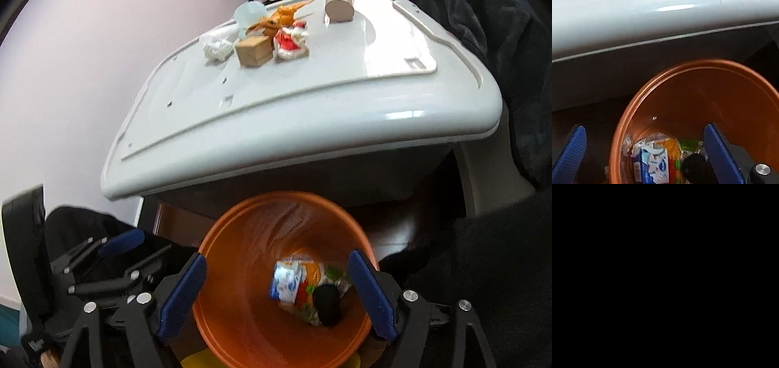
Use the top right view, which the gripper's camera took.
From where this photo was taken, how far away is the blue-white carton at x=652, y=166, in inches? approximately 15.2 inches
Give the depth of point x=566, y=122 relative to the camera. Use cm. approximately 46.9 centimeters
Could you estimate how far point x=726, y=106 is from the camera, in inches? approximately 13.6 inches
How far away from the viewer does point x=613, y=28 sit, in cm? approximately 15.0 centimeters
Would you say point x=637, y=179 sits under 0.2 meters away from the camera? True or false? false
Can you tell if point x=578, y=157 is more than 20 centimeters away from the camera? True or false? false
